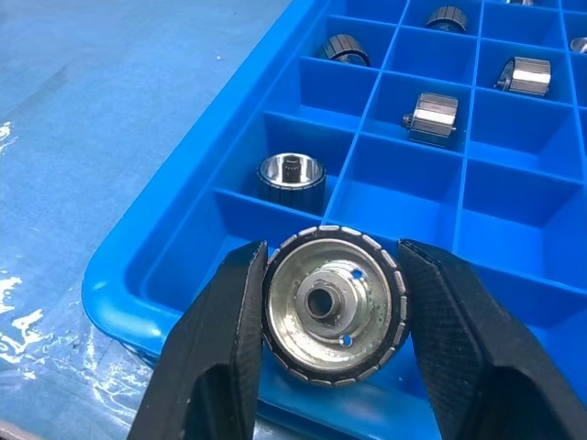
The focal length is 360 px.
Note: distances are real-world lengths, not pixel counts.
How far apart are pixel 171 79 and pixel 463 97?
0.661ft

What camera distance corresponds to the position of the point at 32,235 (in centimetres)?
18.5

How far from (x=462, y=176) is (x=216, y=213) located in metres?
0.11

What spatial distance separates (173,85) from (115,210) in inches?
4.56

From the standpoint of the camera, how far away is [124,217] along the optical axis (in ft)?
0.38

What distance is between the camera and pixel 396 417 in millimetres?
87

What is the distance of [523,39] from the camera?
0.25 metres

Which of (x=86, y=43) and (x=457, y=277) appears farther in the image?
(x=86, y=43)

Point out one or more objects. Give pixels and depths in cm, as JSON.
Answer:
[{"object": "metal roller", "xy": [334, 317], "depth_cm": 9.1}]

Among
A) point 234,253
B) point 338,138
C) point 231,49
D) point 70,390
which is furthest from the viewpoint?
point 231,49

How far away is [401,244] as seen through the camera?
10.1 cm

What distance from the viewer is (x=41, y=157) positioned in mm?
220

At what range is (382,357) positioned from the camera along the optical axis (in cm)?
8.6

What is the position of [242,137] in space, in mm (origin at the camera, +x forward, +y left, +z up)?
(160, 23, 38)

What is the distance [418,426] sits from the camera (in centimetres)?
8.5

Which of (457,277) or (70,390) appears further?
(70,390)

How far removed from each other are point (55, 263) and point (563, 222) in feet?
0.79

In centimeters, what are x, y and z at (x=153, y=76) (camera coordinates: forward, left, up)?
(27.0, 10.7, 11.0)
